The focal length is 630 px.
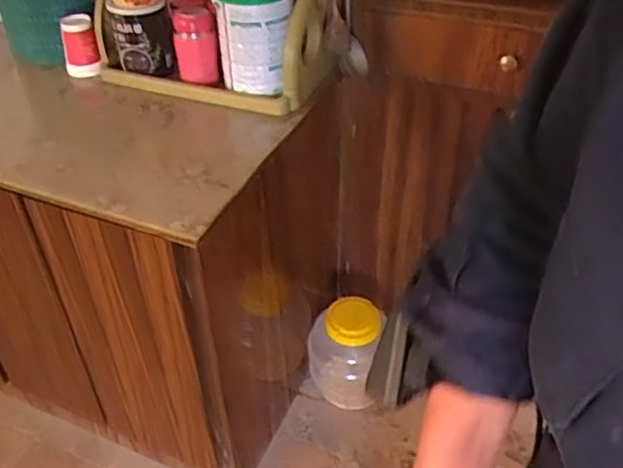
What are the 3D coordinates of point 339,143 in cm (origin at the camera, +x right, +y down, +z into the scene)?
(5.6, -18.3, 127.8)

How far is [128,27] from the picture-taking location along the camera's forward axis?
1.051 m

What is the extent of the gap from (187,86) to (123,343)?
1.462ft

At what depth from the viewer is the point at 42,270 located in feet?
3.357

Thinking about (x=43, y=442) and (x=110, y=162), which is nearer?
(x=110, y=162)

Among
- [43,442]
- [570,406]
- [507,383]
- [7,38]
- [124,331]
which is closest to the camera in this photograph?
[570,406]

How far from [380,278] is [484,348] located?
105.6cm

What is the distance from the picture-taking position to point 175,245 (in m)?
0.843

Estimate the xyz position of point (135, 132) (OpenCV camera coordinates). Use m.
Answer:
(-0.270, -0.156, 0.962)

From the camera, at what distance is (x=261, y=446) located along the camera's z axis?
149.2 cm

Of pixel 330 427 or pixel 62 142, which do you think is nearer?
pixel 62 142

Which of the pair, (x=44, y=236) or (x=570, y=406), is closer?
(x=570, y=406)

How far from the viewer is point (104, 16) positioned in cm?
101.9

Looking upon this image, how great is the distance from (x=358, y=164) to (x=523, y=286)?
1.014 metres

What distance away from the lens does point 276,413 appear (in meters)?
1.510

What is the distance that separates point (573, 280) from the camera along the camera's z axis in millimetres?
218

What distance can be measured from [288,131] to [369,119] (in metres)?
0.371

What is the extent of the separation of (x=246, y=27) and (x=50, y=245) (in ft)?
1.482

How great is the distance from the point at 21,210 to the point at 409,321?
71.0 centimetres

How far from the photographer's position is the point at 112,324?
1.039m

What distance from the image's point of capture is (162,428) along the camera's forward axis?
1.162 metres

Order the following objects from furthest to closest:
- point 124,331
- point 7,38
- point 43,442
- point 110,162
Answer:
point 43,442, point 7,38, point 124,331, point 110,162

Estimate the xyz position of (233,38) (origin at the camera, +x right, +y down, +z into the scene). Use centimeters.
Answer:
(-12.1, -30.3, 97.3)
